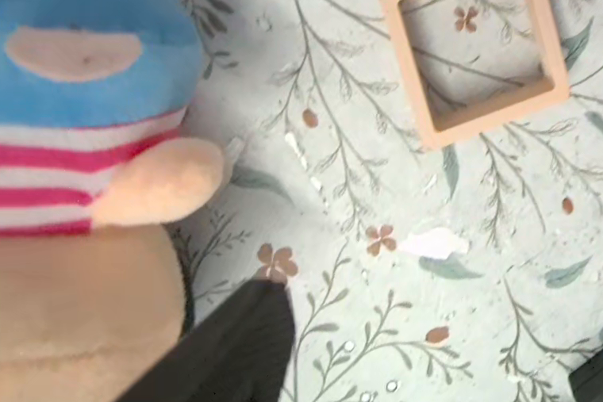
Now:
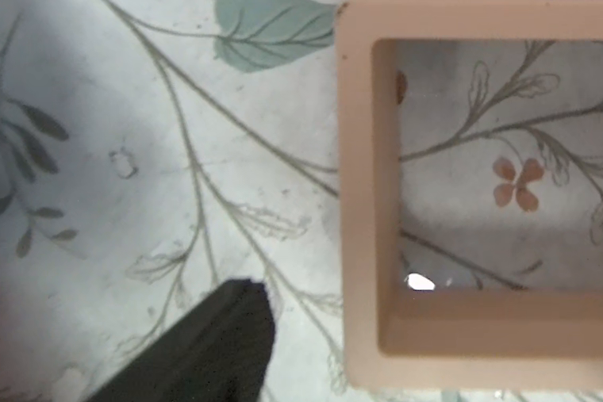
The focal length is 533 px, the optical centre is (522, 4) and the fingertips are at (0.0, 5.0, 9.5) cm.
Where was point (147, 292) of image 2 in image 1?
[277, 91]
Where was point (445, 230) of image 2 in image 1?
[432, 44]
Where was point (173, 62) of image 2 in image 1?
out of view
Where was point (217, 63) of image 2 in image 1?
out of view
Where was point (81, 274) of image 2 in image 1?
[239, 85]
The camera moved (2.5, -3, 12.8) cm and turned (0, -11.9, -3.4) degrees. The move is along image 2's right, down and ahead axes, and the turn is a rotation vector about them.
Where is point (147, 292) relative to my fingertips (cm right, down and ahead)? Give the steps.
In image 1: (277, 91)
Lens distortion: small
With the camera's turn undone = (277, 91) rotated by (0, 11.9, 3.4) degrees = (397, 74)
Shift in x = 397 - 147 = 250 px
Pixels from centre = 397 - 522 = -125 px
Depth = (focal length × move right - pixels from centre × move ahead) / shift = (533 × 2.5 - (-125) × 12.8) / 250 = (1332.5 - (-1600)) / 250 = 2932.5 / 250 = 11.7 cm
Right of the camera ≈ -8.2 cm
Down from the camera ≈ 5.9 cm
From the fingertips = (right, down, depth) - fingertips = (-8.2, 5.9, 11.7) - (0.0, 5.0, 9.5) = (-8.2, 0.9, 2.2) cm
Between the fingers? no
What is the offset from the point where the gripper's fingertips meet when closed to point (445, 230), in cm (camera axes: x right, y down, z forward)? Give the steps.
In image 1: (432, 44)
Lens distortion: small
With the camera's turn undone = (432, 44) rotated by (0, 11.9, 3.4) degrees = (541, 41)
Shift in y = 41 - 230 = -189 px
Pixels from centre = 41 - 4 = 37 px
Depth = (focal length × move down - pixels from centre × move ahead) / shift = (533 × (-3) - 37 × 12.8) / (-189) = (-1599 - 473.6) / (-189) = -2072.6 / (-189) = 11.0 cm
Right of the camera ≈ -1.6 cm
Down from the camera ≈ 4.4 cm
From the fingertips = (right, down, depth) - fingertips = (-1.6, 4.4, 11.0) - (0.0, 5.0, 9.5) = (-1.6, -0.6, 1.5) cm
Between the fingers? no
